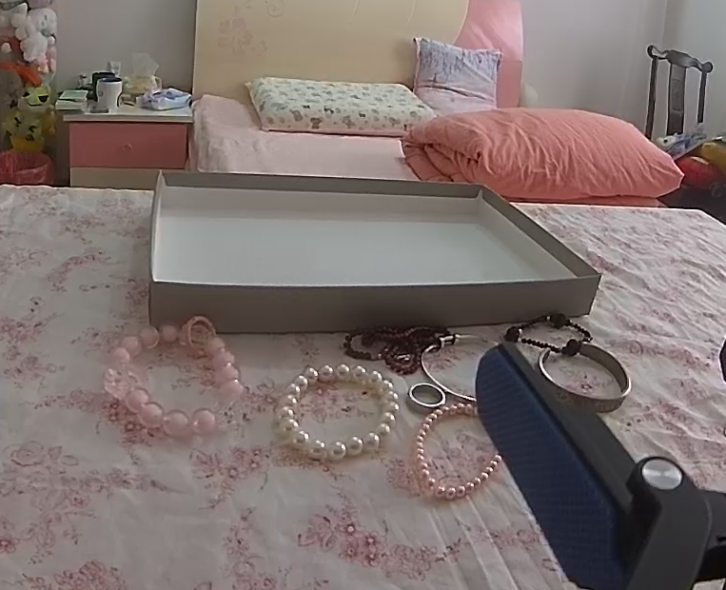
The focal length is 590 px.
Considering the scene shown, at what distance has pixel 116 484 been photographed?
0.233m

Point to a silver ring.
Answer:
[427, 397]

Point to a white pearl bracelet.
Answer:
[337,414]

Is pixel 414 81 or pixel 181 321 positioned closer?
pixel 181 321

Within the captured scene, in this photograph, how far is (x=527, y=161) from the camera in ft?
4.543

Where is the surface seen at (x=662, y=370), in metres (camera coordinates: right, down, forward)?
(0.222, 0.063, 0.388)

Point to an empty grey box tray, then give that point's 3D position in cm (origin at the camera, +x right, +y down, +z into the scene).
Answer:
[373, 304], at (0.7, 0.6, 37.0)

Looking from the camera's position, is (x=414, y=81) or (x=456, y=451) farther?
(x=414, y=81)

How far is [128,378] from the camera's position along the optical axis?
0.293 m

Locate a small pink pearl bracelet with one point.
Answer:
(459, 462)

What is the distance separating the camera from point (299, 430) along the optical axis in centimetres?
28.8

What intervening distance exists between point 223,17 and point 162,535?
2.224 metres

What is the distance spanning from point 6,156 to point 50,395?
1983 mm

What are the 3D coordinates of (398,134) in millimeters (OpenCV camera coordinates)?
(135, -563, 2031)

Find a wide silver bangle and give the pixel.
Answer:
(587, 381)

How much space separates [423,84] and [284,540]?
234.5cm

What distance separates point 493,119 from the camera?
1533 millimetres

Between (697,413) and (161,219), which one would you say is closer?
(697,413)

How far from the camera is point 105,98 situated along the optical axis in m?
1.878

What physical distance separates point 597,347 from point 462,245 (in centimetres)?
18.2

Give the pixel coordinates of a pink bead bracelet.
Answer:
[173, 381]

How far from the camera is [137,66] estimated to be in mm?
1965

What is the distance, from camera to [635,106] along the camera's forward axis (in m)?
3.031
